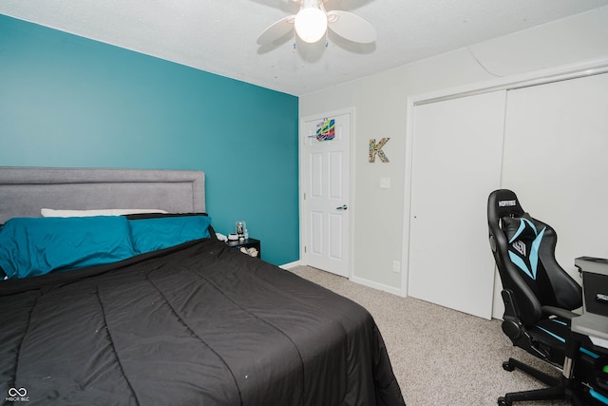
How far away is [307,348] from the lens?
1.04 m

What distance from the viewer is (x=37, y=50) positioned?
6.70 ft

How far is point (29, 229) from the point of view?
1.72 metres

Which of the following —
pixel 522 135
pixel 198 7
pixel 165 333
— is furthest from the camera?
pixel 522 135

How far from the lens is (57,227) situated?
5.83 feet

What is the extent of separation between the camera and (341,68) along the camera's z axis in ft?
9.45

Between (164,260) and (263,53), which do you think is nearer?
(164,260)

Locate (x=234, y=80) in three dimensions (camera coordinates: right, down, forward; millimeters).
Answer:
(-836, -1467, 3150)

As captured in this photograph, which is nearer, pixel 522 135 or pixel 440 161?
pixel 522 135

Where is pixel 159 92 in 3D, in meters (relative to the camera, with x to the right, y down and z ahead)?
(-1.44, -1.10, 2.62)

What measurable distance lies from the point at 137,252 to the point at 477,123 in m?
3.08

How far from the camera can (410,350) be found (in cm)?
203

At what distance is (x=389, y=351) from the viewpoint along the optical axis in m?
2.02

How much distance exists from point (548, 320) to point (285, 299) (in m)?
1.52

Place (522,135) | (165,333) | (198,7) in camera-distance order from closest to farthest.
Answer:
(165,333)
(198,7)
(522,135)

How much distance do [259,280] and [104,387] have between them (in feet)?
2.89

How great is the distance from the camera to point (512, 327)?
1.43 metres

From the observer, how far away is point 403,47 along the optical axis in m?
2.38

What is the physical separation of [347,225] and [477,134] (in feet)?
5.66

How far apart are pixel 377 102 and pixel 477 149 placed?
1.17m

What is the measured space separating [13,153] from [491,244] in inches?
135

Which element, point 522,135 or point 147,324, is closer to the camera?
point 147,324

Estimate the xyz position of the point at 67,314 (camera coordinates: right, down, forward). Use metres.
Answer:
(-1.08, 0.51, 1.20)
